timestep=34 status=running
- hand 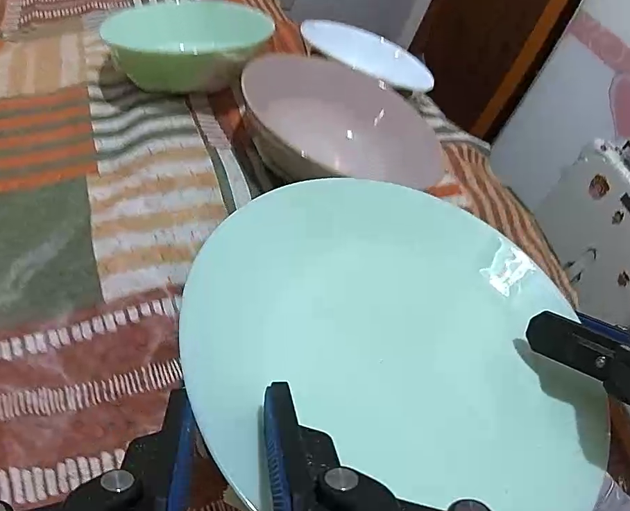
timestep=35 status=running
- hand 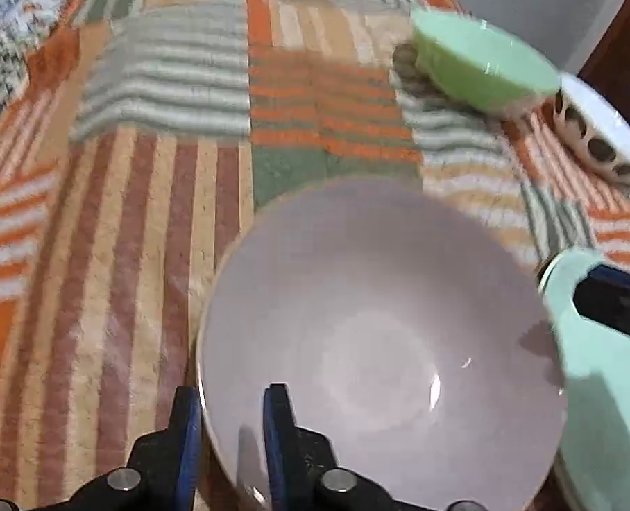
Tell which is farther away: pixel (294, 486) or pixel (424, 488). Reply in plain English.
Of pixel (294, 486) and pixel (424, 488), the one farther from the camera is pixel (424, 488).
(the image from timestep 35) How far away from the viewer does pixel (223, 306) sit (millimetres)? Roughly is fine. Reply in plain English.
The camera depth at pixel (223, 306) is 143 millimetres.
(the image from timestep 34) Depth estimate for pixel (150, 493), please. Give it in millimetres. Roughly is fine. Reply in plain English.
The distance between the lens and pixel (150, 493) is 69 millimetres.
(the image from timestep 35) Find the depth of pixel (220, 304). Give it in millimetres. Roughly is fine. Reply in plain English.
The depth of pixel (220, 304) is 142 millimetres.
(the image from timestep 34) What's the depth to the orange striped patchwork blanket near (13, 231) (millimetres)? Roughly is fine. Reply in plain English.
The distance between the camera and the orange striped patchwork blanket near (13, 231) comes out to 209 millimetres.
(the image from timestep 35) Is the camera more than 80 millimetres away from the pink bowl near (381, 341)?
Yes
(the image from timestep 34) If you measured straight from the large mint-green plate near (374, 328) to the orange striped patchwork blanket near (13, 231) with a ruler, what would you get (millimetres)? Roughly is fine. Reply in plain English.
The large mint-green plate near (374, 328) and the orange striped patchwork blanket near (13, 231) are 212 millimetres apart.
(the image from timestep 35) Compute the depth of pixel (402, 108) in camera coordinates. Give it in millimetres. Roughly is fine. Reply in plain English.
The z-distance from the camera to pixel (402, 108) is 320 millimetres.
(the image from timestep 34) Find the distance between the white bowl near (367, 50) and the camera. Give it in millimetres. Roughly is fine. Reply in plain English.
The range from the camera to the white bowl near (367, 50) is 455 millimetres.
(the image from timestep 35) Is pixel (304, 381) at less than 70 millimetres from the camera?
No
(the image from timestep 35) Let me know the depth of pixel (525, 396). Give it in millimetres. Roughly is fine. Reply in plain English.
From where the picture was taken, pixel (525, 396) is about 160 millimetres away.
